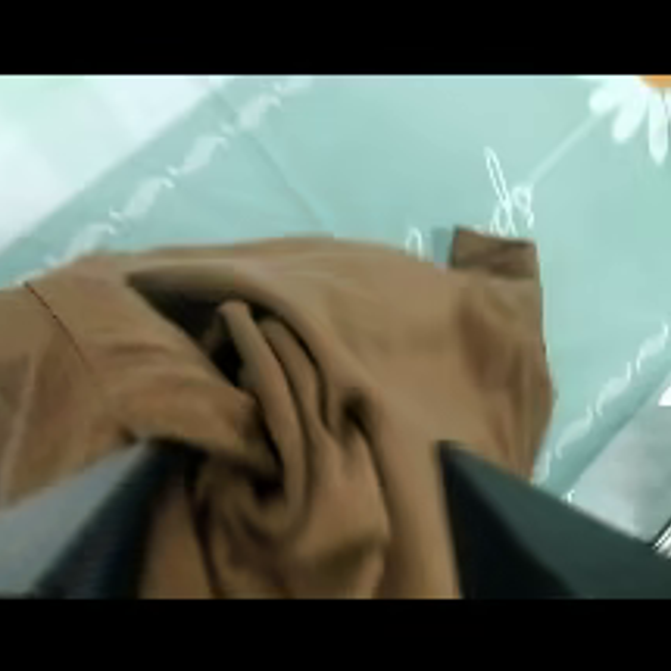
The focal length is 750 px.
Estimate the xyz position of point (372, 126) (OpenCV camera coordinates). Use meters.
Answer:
(0.019, -0.106, 0.383)

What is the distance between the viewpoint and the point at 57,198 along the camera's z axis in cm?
32.9

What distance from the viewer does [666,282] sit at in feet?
1.436

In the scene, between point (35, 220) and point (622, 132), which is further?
point (622, 132)

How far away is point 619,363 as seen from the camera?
42.2 cm

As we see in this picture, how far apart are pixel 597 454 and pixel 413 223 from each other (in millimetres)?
162

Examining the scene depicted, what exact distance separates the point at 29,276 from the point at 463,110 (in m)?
0.235

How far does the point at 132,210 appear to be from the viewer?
1.113ft

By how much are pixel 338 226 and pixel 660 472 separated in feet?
0.751

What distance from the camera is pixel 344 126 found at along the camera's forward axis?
0.378 m

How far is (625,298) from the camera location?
0.427m

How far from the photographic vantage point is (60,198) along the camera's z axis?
329 mm

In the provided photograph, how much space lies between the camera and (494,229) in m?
0.402

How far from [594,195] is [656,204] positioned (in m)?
0.043

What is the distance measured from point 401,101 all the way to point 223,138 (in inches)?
3.81

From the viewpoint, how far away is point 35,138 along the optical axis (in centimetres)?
32.7

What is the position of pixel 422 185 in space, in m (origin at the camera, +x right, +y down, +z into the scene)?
(0.045, -0.077, 0.390)

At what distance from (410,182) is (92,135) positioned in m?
0.157

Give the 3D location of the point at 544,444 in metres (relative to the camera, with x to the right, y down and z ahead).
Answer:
(0.111, 0.058, 0.401)
